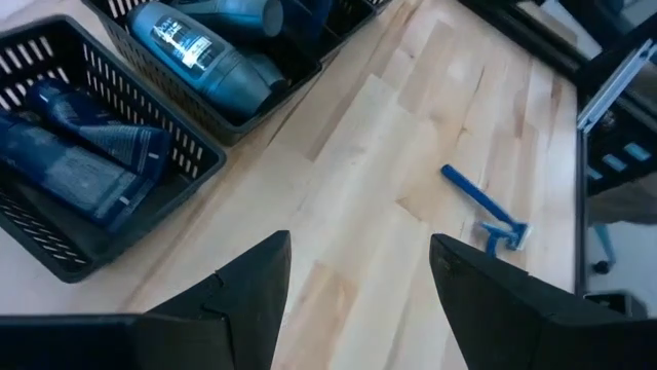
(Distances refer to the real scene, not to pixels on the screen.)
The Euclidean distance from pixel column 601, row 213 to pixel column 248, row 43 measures 147 centimeters.
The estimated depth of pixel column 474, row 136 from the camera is 42 centimeters.
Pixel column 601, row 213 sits 124 centimeters from the camera.
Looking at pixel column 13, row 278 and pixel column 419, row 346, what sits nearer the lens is pixel column 13, row 278.
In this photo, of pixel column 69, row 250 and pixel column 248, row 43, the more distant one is pixel column 248, row 43.
